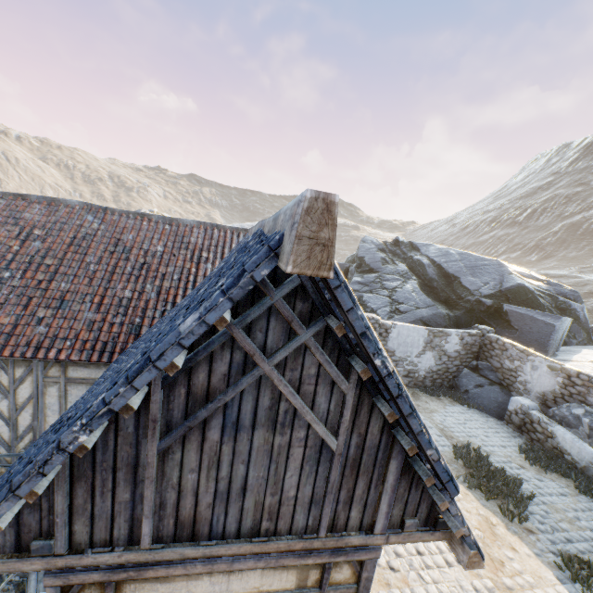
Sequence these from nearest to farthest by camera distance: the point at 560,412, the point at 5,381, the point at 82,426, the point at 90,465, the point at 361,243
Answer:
1. the point at 82,426
2. the point at 90,465
3. the point at 5,381
4. the point at 560,412
5. the point at 361,243

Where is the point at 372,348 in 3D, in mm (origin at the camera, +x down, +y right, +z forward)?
(375, 541, 2125)

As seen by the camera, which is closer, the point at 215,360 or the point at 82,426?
the point at 82,426

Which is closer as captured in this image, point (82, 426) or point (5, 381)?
point (82, 426)

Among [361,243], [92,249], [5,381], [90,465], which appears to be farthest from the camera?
[361,243]

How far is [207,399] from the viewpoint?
2424 mm

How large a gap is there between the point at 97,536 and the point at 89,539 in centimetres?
7

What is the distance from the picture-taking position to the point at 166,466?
2.48 m

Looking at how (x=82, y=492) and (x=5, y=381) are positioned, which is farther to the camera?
(x=5, y=381)

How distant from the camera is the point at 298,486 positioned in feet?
9.10

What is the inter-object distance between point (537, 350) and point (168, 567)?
57.2 ft

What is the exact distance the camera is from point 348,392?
2.62m

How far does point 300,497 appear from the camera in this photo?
280 centimetres

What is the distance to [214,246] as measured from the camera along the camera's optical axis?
27.4 ft

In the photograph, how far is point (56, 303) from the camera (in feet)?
21.0

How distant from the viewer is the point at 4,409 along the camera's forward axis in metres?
5.98

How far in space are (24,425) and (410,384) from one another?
535 inches

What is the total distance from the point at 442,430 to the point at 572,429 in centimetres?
414

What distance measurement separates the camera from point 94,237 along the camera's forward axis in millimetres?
7484

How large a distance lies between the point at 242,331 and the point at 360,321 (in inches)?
36.4

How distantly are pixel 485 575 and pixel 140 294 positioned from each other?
9420 mm

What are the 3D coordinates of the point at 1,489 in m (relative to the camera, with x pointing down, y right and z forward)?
(1.34, -2.05, 2.06)

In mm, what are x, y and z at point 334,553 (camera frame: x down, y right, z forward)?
(2534, 370, 2922)
